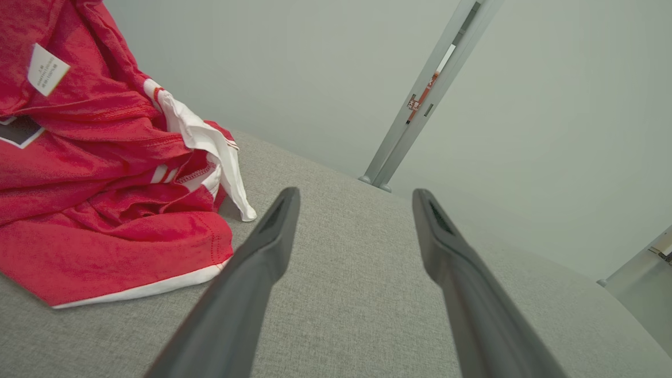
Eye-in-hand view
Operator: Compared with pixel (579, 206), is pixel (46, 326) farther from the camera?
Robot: No
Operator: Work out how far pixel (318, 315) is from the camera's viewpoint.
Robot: The distance from the camera to pixel (318, 315) is 24.1 centimeters.
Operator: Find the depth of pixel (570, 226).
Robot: The range from the camera to pixel (570, 226) is 86.2 centimeters.
